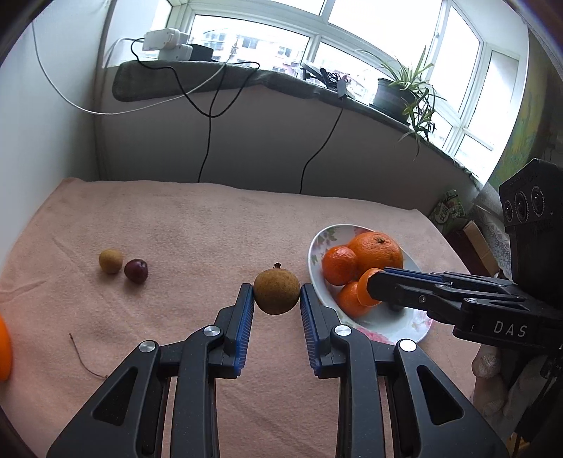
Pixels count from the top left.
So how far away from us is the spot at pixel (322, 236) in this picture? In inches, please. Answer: 10.0 inches
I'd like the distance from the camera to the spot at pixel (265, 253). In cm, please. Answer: 24.9 centimeters
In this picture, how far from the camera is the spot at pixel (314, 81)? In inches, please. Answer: 25.9 inches
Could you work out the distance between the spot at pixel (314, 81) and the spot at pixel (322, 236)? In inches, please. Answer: 27.8 inches
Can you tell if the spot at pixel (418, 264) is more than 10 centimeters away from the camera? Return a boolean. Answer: true
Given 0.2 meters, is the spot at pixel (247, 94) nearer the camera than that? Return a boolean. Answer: false
